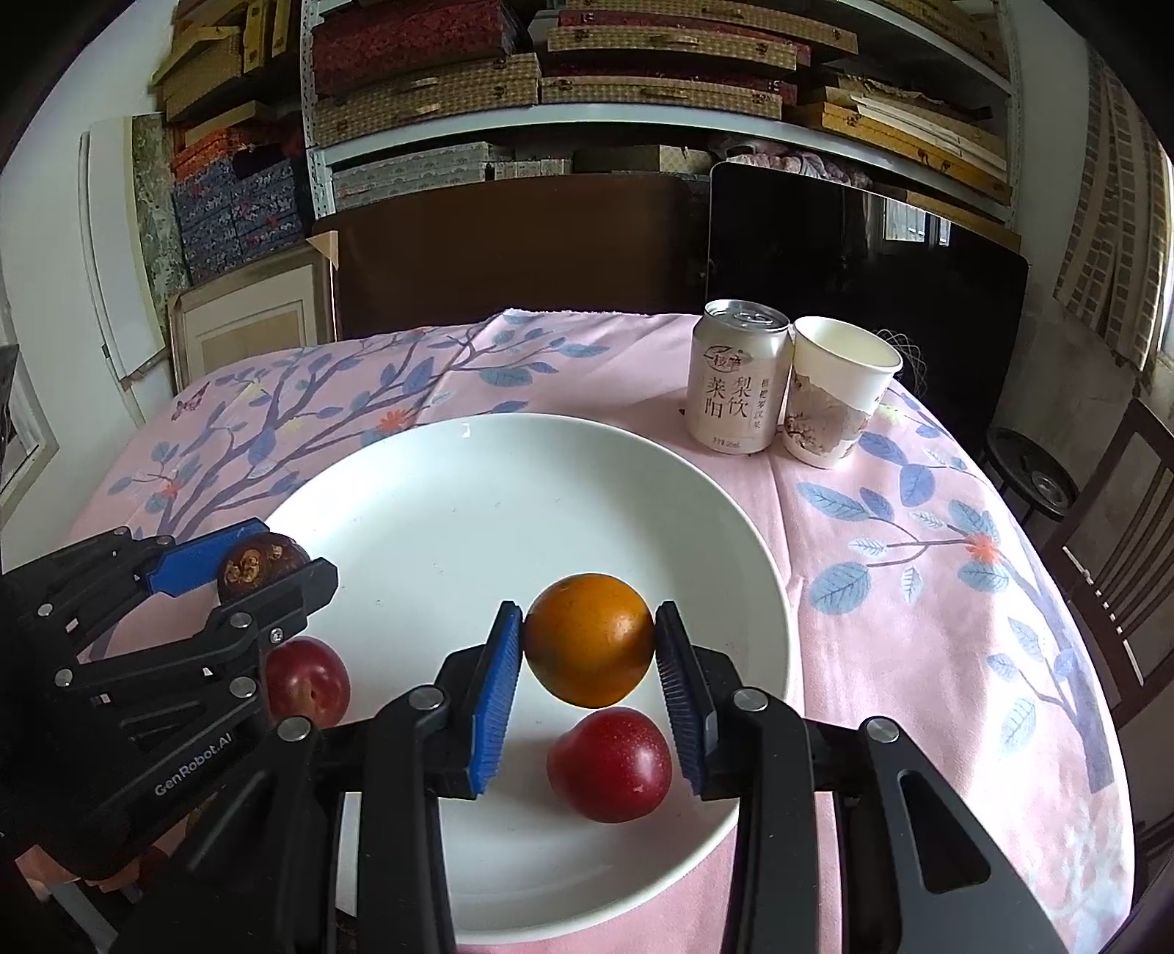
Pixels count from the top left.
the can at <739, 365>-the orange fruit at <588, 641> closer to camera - the orange fruit
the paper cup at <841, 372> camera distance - 9 inches
